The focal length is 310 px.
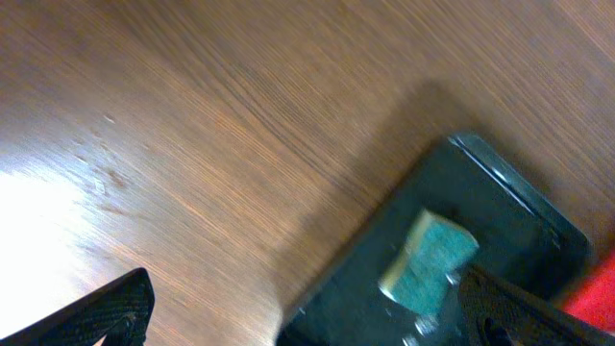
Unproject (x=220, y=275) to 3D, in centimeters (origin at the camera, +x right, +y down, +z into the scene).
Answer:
(-9.0, 10.4, 31.8)

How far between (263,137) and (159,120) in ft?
0.33

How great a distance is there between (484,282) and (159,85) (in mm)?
300

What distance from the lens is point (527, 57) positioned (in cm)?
30.3

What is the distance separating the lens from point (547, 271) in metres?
0.32

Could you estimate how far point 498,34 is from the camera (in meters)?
0.30

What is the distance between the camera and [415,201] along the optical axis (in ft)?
1.03

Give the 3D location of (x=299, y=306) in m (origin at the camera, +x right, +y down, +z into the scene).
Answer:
(-0.010, 0.138, 0.324)

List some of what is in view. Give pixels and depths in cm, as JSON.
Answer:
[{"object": "black tray", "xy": [519, 211], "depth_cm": 31.8}, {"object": "sponge", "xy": [432, 261], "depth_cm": 30.1}]

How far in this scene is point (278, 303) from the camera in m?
0.33

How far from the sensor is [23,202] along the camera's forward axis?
0.30 metres

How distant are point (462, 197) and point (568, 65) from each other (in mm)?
166

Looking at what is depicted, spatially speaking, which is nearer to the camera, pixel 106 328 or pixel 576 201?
pixel 106 328

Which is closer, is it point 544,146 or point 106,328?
point 106,328

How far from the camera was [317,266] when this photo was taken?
0.32 m

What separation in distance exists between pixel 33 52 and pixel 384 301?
41.4 cm

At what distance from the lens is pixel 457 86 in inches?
11.96
